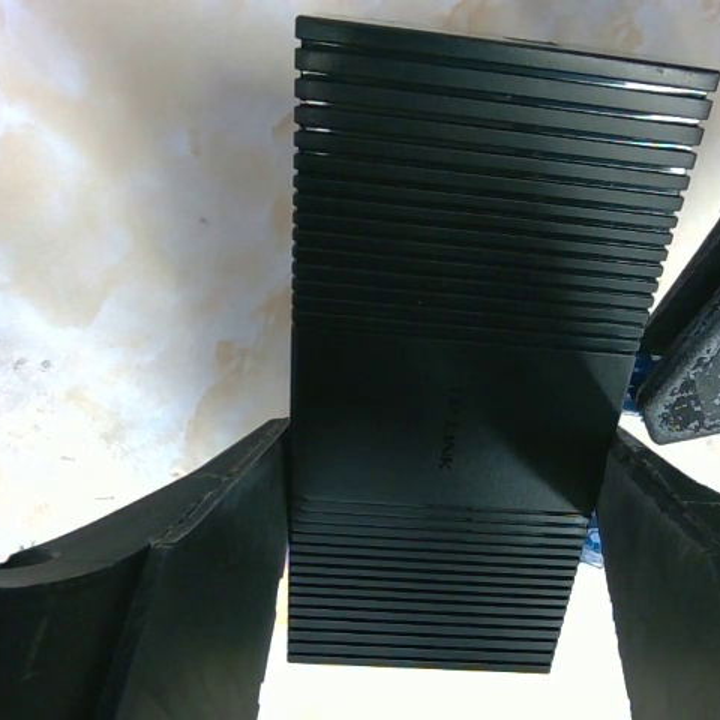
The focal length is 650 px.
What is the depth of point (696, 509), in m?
0.096
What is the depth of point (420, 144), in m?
0.109
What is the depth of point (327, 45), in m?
0.103
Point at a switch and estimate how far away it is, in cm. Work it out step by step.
Position in the image: (470, 300)
Edge pixels: (293, 339), (632, 354)
Span in the image = √((632 − 293)² + (354 − 339)²) = 339 px
Actual span ≈ 6.5 cm
Distance = focal length × actual span ÷ span in the image = 650 × 6.5 ÷ 339 = 12.5 cm
